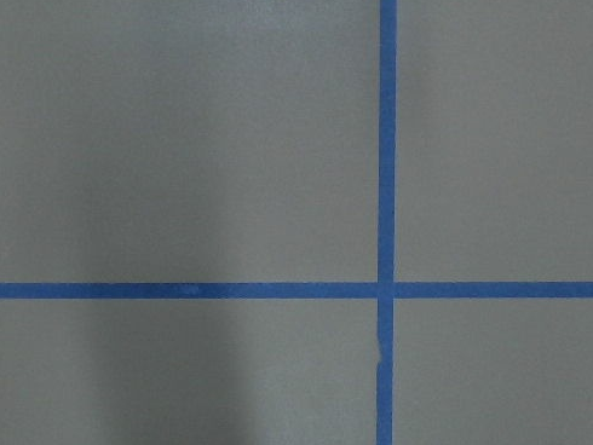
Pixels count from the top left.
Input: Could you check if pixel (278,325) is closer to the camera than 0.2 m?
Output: No.
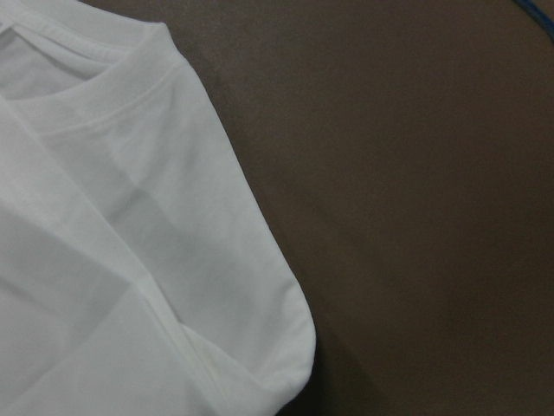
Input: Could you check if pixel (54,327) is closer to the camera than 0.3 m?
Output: Yes.
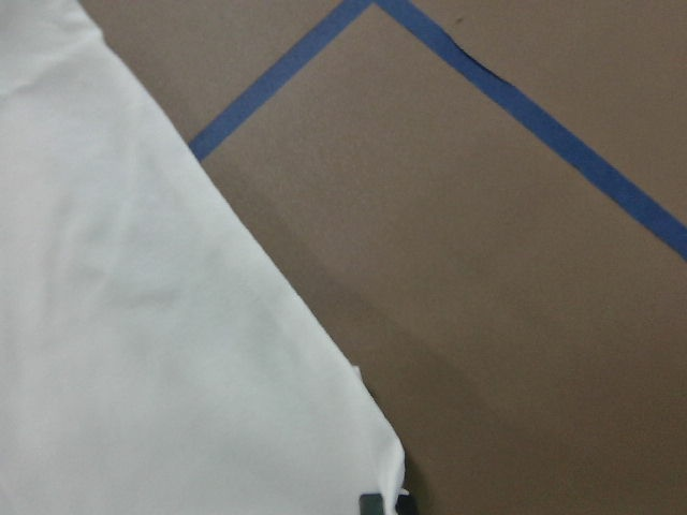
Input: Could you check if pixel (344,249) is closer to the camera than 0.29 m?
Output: Yes.
